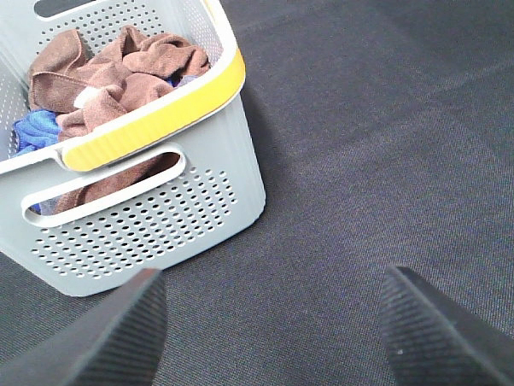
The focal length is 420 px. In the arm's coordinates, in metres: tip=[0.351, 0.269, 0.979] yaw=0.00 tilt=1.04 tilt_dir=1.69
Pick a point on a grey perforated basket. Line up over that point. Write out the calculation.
Grey perforated basket: pixel (162, 213)
Going straight down, the gripper lands: below the image
Error right in the image ≈ -0.124 m
Error up in the image ≈ 0.156 m
Image right, in the arm's axes = (cos(yaw), sin(yaw)) = (cos(0.00), sin(0.00)) = (1.000, 0.000)
Image up, in the arm's axes = (-sin(yaw), cos(yaw)) = (0.000, 1.000)
Move = error right · image right + error up · image up = -0.124 · (1.000, 0.000) + 0.156 · (0.000, 1.000) = (-0.124, 0.156) m
New position = tip + move = (0.351, 0.269) + (-0.124, 0.156) = (0.227, 0.425) m
Length of the move = √((-0.124)² + 0.156²) = 0.199 m
Lined up before moving (within 0.02 m)? 0.199 ≥ 0.02, so no
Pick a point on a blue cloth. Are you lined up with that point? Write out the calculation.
Blue cloth: pixel (34, 132)
Going straight down, the gripper lands: below the image
Error right in the image ≈ -0.297 m
Error up in the image ≈ 0.288 m
Image right, in the arm's axes = (cos(yaw), sin(yaw)) = (cos(0.00), sin(0.00)) = (1.000, 0.000)
Image up, in the arm's axes = (-sin(yaw), cos(yaw)) = (0.000, 1.000)
Move = error right · image right + error up · image up = -0.297 · (1.000, 0.000) + 0.288 · (0.000, 1.000) = (-0.297, 0.288) m
New position = tip + move = (0.351, 0.269) + (-0.297, 0.288) = (0.054, 0.557) m
Length of the move = √((-0.297)² + 0.288²) = 0.414 m
Lined up (within 0.02 m)? 0.414 ≥ 0.02, so no
